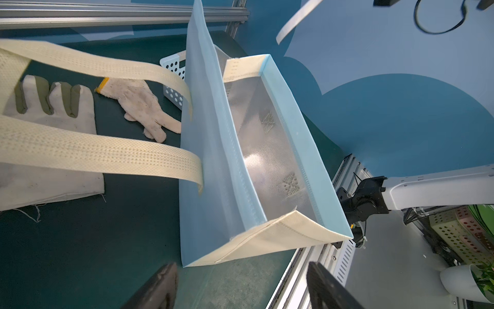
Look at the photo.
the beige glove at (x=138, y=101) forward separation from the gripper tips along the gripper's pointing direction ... 35.6 cm
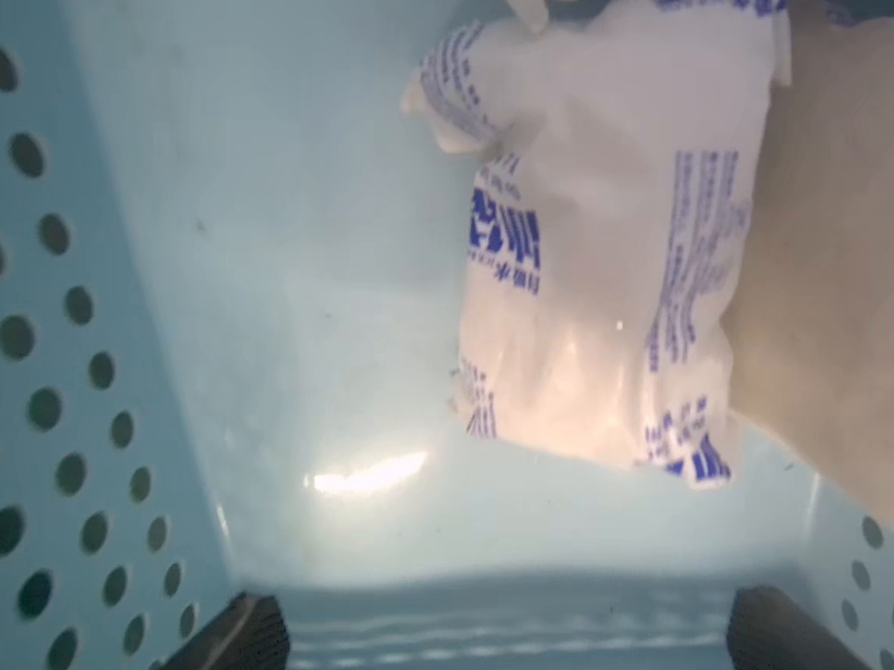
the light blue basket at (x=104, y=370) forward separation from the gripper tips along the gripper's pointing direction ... 4.4 cm
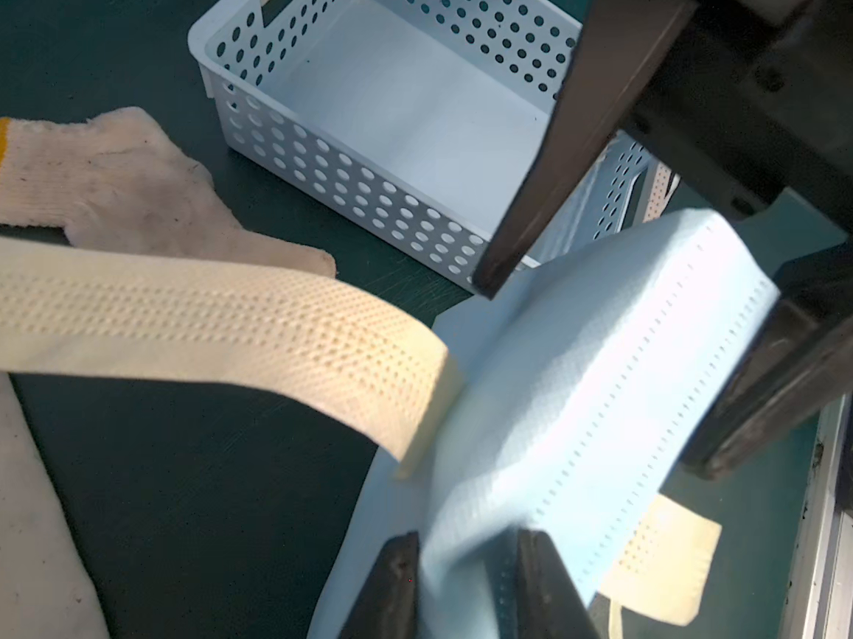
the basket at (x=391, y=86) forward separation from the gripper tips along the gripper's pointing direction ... 35.2 cm
